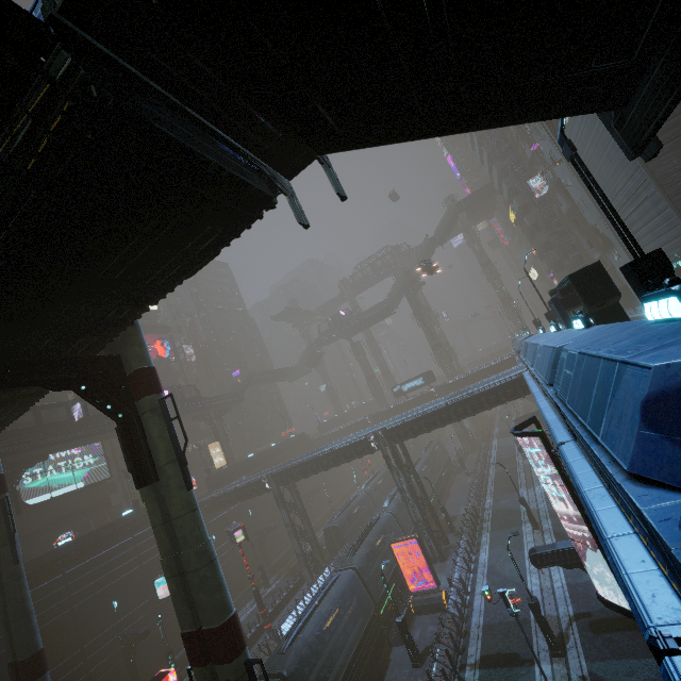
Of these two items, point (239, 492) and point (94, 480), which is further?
point (94, 480)

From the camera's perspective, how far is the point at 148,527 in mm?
36469

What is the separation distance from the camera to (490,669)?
1728 centimetres

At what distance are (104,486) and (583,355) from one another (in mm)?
54833

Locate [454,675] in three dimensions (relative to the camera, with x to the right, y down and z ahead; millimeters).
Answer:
(5963, 17445, 17750)

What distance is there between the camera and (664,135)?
19.5 meters

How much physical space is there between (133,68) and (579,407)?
8654 millimetres

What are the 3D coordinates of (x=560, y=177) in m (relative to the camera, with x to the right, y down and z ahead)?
(23.76, -17.66, 36.81)

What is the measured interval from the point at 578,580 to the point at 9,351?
29577 mm

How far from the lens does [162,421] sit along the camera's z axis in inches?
485

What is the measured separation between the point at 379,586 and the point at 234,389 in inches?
1736

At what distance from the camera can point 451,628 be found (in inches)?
803

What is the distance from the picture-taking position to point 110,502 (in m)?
44.8

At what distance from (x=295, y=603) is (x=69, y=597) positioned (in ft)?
62.6

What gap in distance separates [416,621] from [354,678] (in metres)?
6.13

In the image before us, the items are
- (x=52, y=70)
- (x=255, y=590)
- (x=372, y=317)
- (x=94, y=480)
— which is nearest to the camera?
(x=52, y=70)

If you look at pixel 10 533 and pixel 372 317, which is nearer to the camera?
pixel 10 533

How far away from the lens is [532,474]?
124 feet

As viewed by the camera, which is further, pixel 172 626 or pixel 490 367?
pixel 490 367

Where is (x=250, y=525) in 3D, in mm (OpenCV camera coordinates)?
(-12279, 25212, 46500)

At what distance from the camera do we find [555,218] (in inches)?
1582

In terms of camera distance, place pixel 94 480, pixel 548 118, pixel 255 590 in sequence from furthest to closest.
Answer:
pixel 94 480 → pixel 255 590 → pixel 548 118

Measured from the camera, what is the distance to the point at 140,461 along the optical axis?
12031 mm
